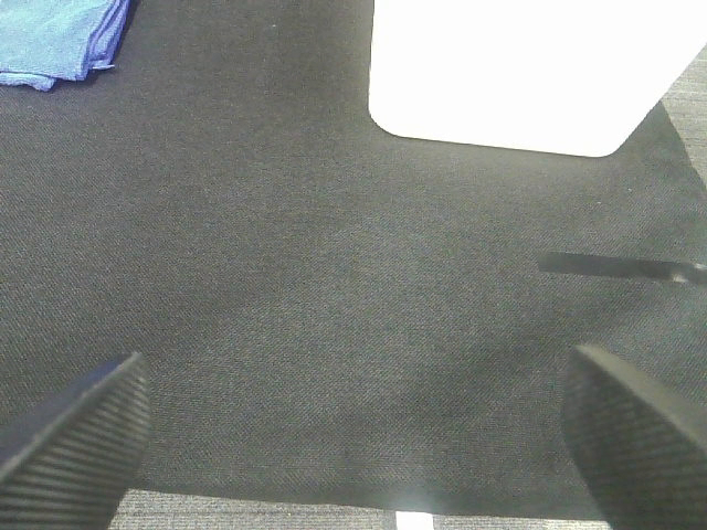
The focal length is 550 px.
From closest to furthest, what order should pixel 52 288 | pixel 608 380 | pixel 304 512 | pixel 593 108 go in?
pixel 608 380
pixel 304 512
pixel 52 288
pixel 593 108

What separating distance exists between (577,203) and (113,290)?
0.358m

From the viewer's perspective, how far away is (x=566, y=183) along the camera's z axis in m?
0.466

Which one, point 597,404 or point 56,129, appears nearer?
point 597,404

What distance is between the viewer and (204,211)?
1.354ft

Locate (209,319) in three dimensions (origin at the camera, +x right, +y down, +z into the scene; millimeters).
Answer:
(-95, 49, 365)

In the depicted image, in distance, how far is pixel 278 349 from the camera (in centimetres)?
35.9

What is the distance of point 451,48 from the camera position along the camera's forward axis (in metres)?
0.385

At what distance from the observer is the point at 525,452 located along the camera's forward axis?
33.8 cm

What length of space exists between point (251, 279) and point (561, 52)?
0.865 ft

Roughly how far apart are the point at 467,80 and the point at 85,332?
0.315 m

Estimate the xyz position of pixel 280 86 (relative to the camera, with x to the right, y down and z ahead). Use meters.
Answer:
(-0.066, -0.143, 0.498)

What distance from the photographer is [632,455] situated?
0.305 ft

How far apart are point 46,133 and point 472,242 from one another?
1.125 feet

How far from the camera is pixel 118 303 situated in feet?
1.197

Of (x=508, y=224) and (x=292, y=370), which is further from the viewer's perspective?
(x=508, y=224)

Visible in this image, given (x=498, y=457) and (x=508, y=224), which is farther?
(x=508, y=224)

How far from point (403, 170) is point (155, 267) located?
208 millimetres

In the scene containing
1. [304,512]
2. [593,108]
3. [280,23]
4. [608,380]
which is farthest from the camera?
[280,23]

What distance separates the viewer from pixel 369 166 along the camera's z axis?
17.94 inches

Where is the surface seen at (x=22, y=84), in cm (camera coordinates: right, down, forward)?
(-27.5, -13.4, 46.4)

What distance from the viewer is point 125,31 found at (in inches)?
20.32

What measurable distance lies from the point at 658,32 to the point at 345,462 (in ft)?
1.090
